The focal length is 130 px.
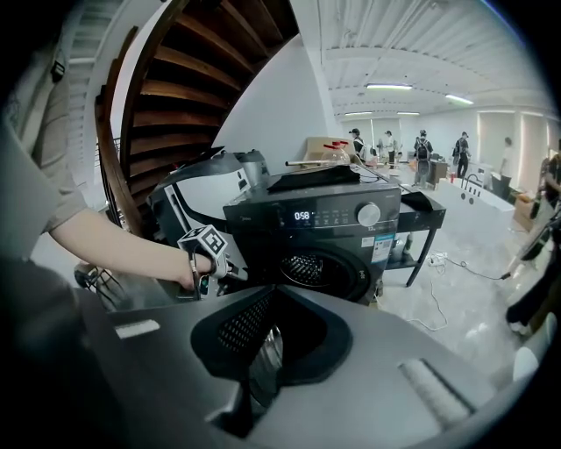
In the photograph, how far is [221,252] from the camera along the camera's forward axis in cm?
28.1

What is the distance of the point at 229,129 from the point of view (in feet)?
5.100

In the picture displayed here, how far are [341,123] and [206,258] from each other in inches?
244.69

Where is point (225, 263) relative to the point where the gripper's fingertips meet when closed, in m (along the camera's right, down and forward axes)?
(-0.114, 0.045, 0.180)

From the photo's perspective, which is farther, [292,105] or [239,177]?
[292,105]

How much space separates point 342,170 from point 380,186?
235 mm

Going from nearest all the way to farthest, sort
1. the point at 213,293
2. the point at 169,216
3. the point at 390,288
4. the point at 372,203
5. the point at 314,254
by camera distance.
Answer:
the point at 213,293 < the point at 372,203 < the point at 314,254 < the point at 169,216 < the point at 390,288

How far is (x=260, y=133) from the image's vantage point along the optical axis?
5.020 ft

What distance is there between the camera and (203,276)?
0.802 ft

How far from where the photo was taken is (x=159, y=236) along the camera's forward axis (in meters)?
1.334

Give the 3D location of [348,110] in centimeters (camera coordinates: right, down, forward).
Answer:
(253.9, -403.5, 366.3)

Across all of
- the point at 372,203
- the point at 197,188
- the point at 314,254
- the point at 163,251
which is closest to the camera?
the point at 163,251

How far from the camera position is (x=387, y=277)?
108.2cm

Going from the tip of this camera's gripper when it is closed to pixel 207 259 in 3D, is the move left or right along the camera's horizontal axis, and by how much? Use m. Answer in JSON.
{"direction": "left", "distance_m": 0.143}

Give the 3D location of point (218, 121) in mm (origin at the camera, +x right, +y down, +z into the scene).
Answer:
(-814, -1357, 1472)

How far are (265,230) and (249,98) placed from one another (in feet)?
5.892

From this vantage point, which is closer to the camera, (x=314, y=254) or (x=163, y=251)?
(x=163, y=251)

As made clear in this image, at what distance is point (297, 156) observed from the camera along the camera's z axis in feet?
5.277

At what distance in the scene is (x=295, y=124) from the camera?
1396mm

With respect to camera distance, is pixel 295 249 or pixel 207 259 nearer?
pixel 207 259

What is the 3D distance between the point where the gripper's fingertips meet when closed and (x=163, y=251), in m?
0.213

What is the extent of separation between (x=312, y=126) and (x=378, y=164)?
471.6 cm

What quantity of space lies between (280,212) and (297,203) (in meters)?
0.060

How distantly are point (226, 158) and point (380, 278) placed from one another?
39.20 inches

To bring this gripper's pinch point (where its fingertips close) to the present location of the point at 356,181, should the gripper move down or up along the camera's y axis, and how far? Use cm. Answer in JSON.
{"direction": "up", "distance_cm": 18.3}

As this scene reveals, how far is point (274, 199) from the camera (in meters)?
0.404

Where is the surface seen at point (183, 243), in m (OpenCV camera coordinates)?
(-0.202, 0.048, 0.247)
